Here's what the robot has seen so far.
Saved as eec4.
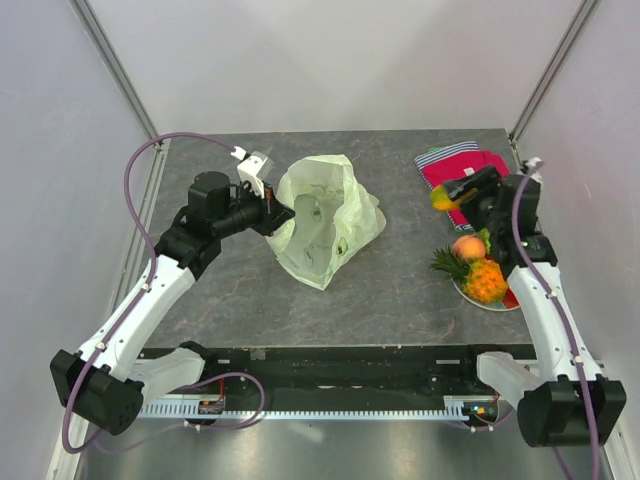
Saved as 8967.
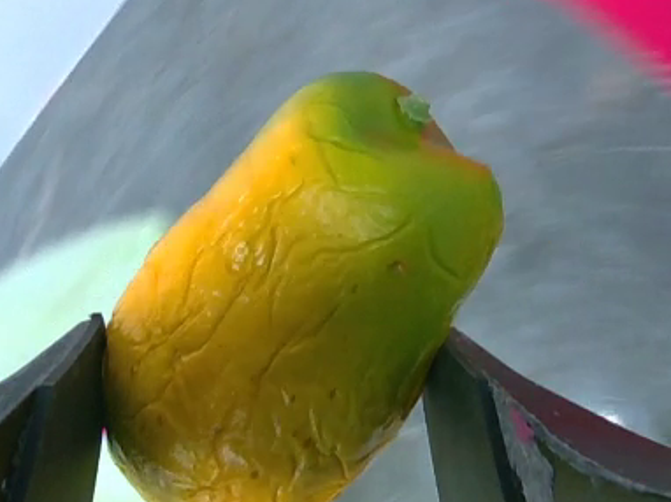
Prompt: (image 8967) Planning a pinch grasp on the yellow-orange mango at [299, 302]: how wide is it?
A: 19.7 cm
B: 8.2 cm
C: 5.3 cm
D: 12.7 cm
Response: C

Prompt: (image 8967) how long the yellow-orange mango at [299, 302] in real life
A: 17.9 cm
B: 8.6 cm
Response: B

